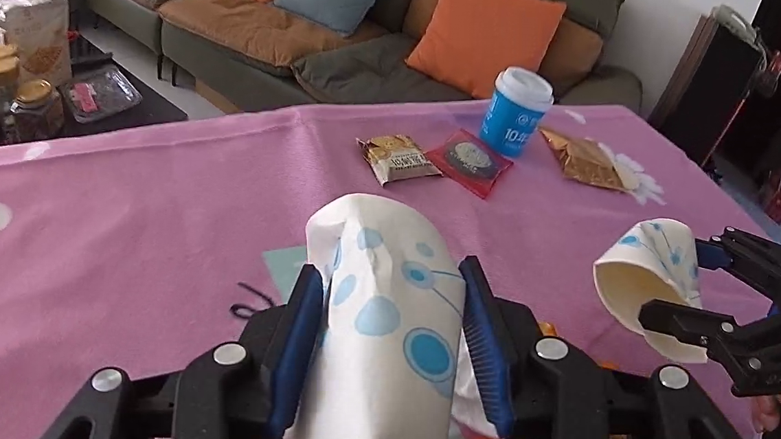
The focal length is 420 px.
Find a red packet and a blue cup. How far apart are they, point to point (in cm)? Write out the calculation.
Red packet: pixel (464, 159), depth ≈ 36.5 cm
Blue cup: pixel (521, 99), depth ≈ 36.2 cm
Offset across the image ≈ 7.4 cm
Depth offset = 36.5 − 36.2 = 0.3 cm
Distance = √(offset across the image² + depth offset²) = √(7.4² + 0.3²) = 7.4 cm
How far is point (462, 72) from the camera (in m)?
1.31
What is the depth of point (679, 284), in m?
0.17
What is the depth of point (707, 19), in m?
1.16
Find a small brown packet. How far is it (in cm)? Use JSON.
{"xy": [395, 159], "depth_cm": 32.5}
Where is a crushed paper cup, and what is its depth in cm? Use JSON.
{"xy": [651, 264], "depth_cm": 17.3}
